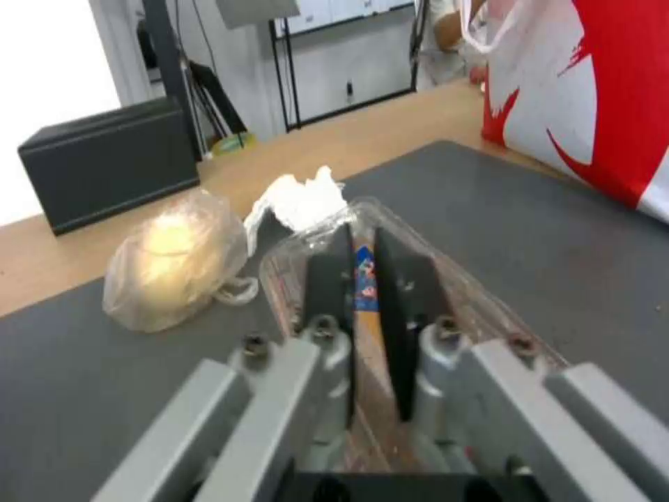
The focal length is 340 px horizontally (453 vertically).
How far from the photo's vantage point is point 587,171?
32.4 centimetres

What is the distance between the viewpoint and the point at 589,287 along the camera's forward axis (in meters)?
0.245

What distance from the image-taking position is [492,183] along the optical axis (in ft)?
1.273

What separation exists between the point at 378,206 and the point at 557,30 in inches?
7.89

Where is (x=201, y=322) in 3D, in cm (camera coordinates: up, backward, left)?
(-4.3, -27.7, 10.8)

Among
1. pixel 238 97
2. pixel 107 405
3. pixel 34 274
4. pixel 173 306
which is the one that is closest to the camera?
pixel 107 405

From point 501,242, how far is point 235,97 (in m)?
2.891

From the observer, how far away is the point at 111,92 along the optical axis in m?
0.549

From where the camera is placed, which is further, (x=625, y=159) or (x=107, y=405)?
(x=625, y=159)

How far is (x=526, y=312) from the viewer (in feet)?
0.778

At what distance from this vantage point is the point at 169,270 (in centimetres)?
26.6

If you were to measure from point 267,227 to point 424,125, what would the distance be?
0.348 meters

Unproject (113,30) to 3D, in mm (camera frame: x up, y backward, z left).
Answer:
(317, -639, 419)

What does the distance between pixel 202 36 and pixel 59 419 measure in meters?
2.874

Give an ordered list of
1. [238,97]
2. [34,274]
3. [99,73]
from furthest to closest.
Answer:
1. [238,97]
2. [99,73]
3. [34,274]

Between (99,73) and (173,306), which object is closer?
(173,306)

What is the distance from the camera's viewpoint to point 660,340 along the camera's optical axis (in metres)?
0.206

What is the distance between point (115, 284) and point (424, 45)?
2247 mm

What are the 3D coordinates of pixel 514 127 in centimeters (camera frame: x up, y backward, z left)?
(11.3, -40.6, -21.8)

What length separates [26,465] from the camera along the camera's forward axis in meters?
0.204

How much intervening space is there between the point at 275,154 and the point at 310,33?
8.348 ft

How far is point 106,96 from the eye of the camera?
548 mm

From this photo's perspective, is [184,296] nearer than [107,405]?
No
